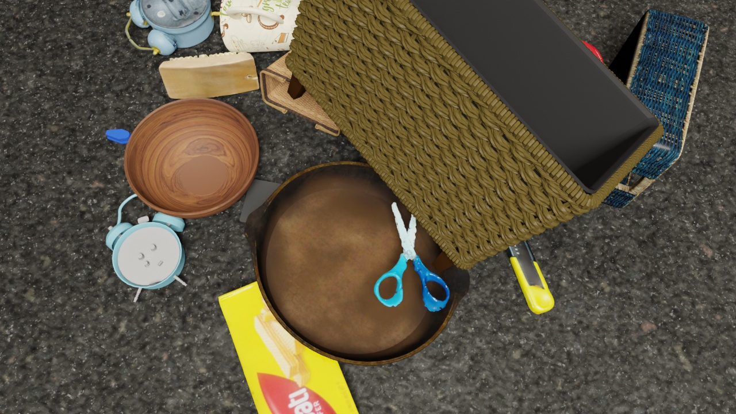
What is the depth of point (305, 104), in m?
0.638
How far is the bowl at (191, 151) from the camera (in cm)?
61.7
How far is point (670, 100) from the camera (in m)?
0.588
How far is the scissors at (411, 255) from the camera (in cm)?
56.7
